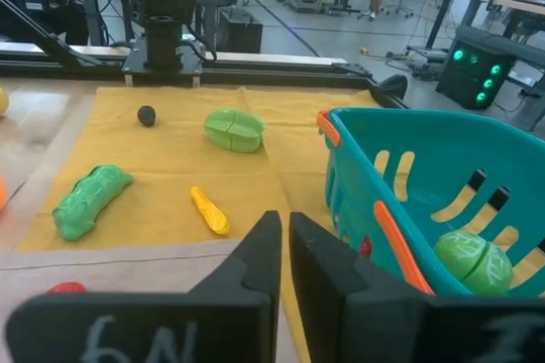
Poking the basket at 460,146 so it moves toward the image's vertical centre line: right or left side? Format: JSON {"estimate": "right"}
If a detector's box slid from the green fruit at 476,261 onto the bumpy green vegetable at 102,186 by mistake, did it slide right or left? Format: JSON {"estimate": "left"}
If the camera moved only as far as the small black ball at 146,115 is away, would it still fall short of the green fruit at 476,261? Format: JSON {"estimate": "no"}
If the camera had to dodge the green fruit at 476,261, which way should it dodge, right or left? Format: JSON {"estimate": "left"}
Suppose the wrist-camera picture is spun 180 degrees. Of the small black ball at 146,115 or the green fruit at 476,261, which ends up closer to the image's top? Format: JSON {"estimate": "the green fruit"}
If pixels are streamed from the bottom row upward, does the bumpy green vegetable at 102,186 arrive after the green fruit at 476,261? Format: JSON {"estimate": "yes"}
